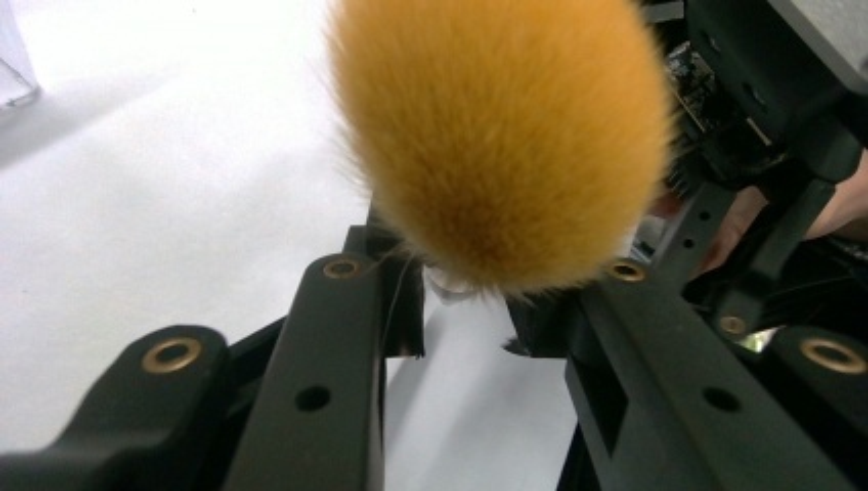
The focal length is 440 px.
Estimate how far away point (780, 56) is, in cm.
12.0
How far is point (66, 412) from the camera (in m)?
0.146
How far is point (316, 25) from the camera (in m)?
0.278
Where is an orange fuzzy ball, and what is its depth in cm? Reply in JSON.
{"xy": [502, 93], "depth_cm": 6.0}
